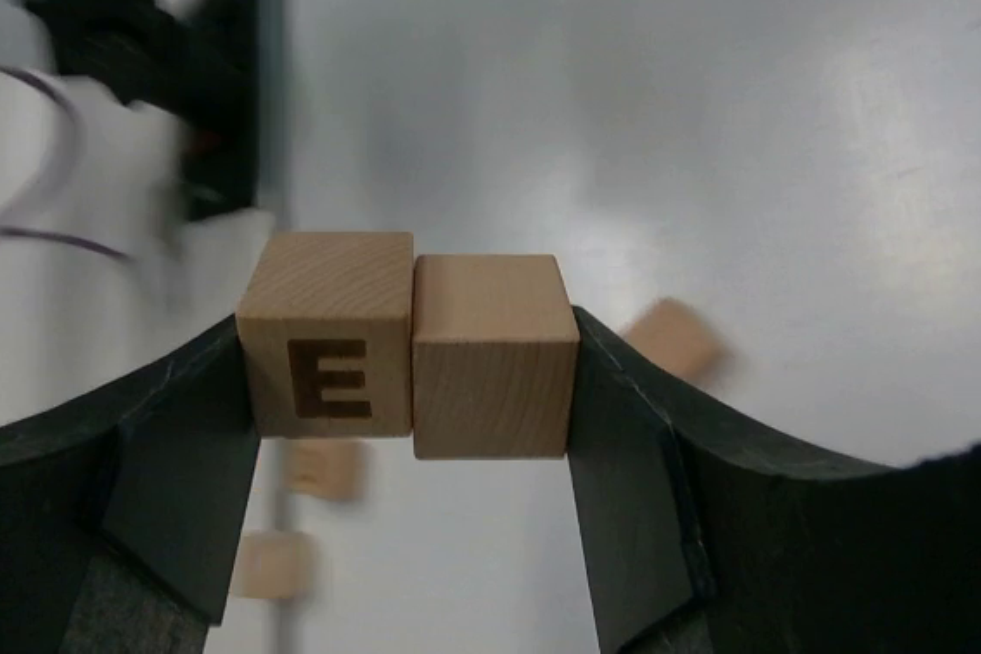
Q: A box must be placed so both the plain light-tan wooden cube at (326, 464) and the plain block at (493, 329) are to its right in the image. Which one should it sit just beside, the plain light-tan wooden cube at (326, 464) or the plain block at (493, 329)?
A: the plain light-tan wooden cube
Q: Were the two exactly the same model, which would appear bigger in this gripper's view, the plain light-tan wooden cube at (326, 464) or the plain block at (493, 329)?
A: the plain block
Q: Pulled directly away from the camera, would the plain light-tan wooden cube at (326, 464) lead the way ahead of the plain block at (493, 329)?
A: yes
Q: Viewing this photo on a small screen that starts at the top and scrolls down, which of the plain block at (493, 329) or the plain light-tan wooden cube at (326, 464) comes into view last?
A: the plain light-tan wooden cube
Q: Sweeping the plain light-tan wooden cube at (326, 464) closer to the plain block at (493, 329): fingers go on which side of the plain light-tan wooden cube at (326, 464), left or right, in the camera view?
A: left
